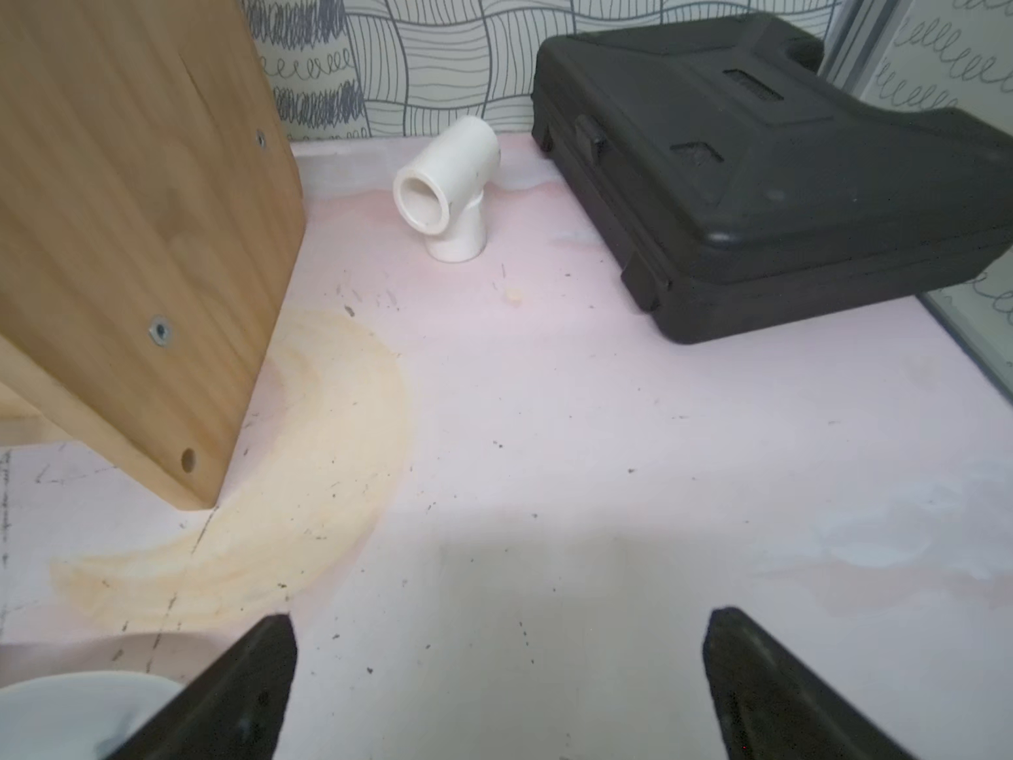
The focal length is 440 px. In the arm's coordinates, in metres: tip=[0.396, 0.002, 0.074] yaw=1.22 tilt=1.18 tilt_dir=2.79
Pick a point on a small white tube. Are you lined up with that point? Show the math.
Small white tube: at (438, 186)
Going straight down, the gripper lands at: (498, 685)
Gap right in the image ≈ -0.029 m
Gap up in the image ≈ 0.184 m
Image right, in the arm's axes = (cos(yaw), sin(yaw)) = (cos(1.22), sin(1.22)) = (0.344, 0.939)
Image up, in the arm's axes = (-sin(yaw), cos(yaw)) = (-0.939, 0.344)
Move = gap right × image right + gap up × image up = -0.029 × (0.344, 0.939) + 0.184 × (-0.939, 0.344) = (-0.183, 0.036) m
New position = tip + move = (0.396, 0.002) + (-0.183, 0.036) = (0.213, 0.038) m
Distance to move = √((-0.183)² + 0.036²) = 0.187 m
Lined up (within 0.02 m)? 0.187 ≥ 0.02, so no
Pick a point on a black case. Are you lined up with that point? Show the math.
Black case: at (778, 203)
Going straight down, the gripper lands at: (498, 685)
Gap right in the image ≈ 0.116 m
Gap up in the image ≈ 0.148 m
Image right, in the arm's axes = (cos(yaw), sin(yaw)) = (cos(1.22), sin(1.22)) = (0.344, 0.939)
Image up, in the arm's axes = (-sin(yaw), cos(yaw)) = (-0.939, 0.344)
Move = gap right × image right + gap up × image up = 0.116 × (0.344, 0.939) + 0.148 × (-0.939, 0.344) = (-0.099, 0.160) m
New position = tip + move = (0.396, 0.002) + (-0.099, 0.160) = (0.297, 0.162) m
Distance to move = √((-0.099)² + 0.160²) = 0.188 m
Lined up (within 0.02 m)? 0.188 ≥ 0.02, so no
